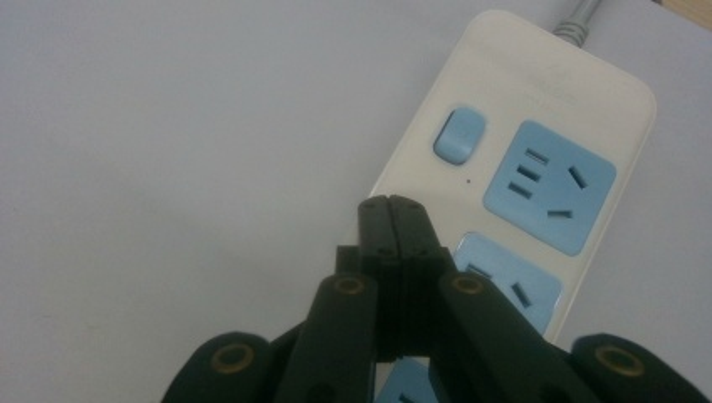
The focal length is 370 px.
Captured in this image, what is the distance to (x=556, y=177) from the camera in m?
0.117

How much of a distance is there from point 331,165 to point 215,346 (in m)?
0.097

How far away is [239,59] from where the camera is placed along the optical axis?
15.3 centimetres

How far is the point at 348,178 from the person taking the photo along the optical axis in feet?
0.479

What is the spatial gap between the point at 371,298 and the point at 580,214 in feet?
0.275

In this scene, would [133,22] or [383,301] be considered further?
[133,22]

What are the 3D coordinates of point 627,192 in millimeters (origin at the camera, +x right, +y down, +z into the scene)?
(111, -4, 148)

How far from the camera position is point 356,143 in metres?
0.148

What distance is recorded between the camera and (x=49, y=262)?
0.137 metres

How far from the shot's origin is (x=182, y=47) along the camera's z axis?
0.502 feet

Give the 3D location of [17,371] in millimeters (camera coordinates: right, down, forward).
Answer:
(-121, 61, 131)

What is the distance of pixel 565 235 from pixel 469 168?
36mm

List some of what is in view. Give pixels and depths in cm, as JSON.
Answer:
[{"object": "power strip", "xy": [538, 158], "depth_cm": 11.8}]

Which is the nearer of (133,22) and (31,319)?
(31,319)

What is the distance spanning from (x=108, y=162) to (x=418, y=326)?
136 mm

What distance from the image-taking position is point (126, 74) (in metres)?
0.150

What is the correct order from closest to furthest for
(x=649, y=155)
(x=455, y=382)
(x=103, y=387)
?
1. (x=455, y=382)
2. (x=103, y=387)
3. (x=649, y=155)

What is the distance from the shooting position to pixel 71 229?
0.457 feet
